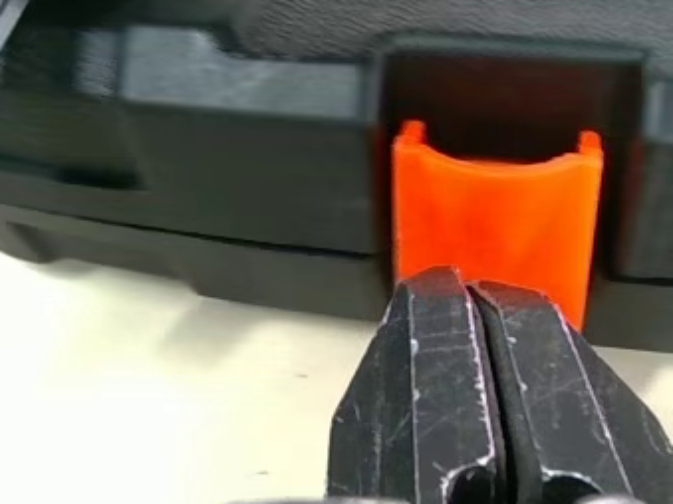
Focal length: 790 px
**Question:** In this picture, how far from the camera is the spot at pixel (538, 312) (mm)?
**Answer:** 85

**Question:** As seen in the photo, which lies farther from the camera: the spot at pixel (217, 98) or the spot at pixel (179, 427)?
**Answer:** spot at pixel (179, 427)

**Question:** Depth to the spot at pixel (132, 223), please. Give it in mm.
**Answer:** 145

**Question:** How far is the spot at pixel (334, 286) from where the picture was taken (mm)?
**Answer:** 144

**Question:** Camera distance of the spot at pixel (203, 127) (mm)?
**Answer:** 116

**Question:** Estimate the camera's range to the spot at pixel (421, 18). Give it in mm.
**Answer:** 111

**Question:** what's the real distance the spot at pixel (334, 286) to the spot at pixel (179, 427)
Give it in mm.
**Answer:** 39

